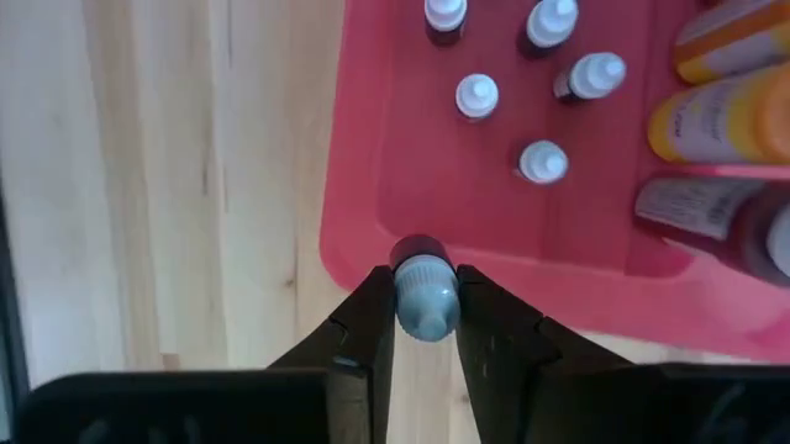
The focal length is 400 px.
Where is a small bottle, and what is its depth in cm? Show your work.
Position in the image: (594, 78)
Edges: (585, 55), (593, 99)
Span in pixels = sqrt((593 - 585)^2 + (99 - 55)^2) = 45 px
True span: about 1.8 cm
Distance = focal length * true span / span in pixels = 400 * 1.8 / 45 = 16.0 cm
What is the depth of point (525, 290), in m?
0.214
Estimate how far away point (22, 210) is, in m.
0.245
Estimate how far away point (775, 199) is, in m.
0.122
